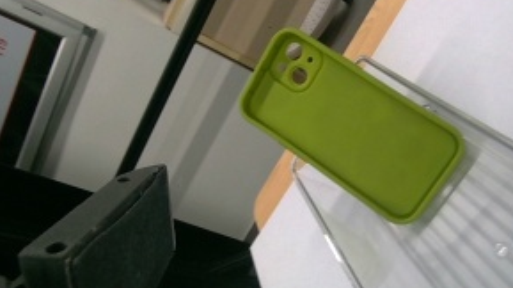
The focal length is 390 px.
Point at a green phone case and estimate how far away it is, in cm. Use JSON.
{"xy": [380, 144], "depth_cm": 26.7}
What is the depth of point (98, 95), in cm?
126.9
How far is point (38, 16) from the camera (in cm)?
111.6
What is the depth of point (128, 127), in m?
1.35
